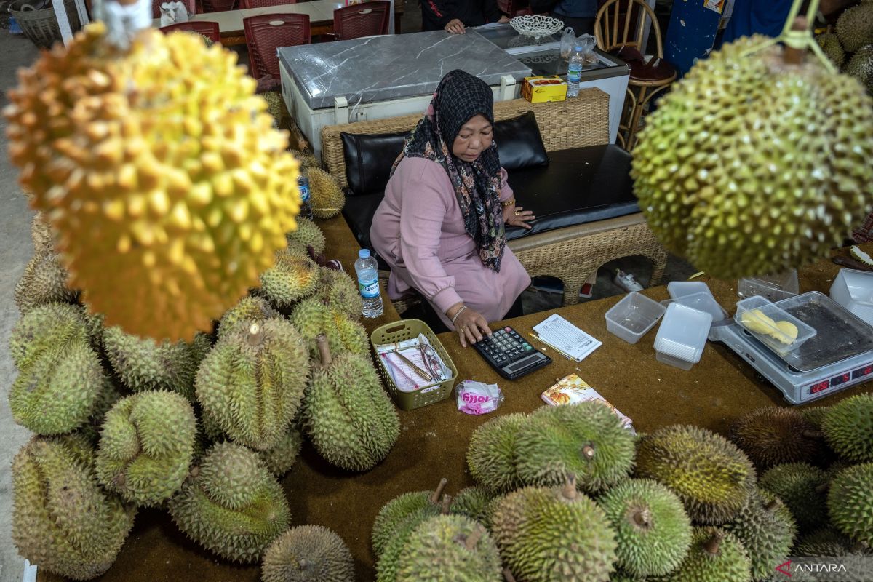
Please compare the plastic food container seen at (772,328) and the durian fruit seen at (154,174) and say which is nearer to the camera.
durian fruit
Quick one: depth of the black calculator seen at (511,353) (feet)?
5.5
Between the black leather cushion seen at (390,145) and the white paper seen at (567,337), which is at greater depth?
black leather cushion
how about the woven plastic basket seen at (409,334), is it farther than 3.3 feet from the camera
Return a boolean.
True
How far off is the surface at (731,232) from whoever took this picture (feet)?
2.8
Measure the straight-line distance from the plastic food container seen at (772,328) to the black leather cushion seen at (390,145). Answer in feet.
4.1
I need to know which of the surface at (450,455) and the surface at (577,461) is farther from the camera.
surface at (450,455)
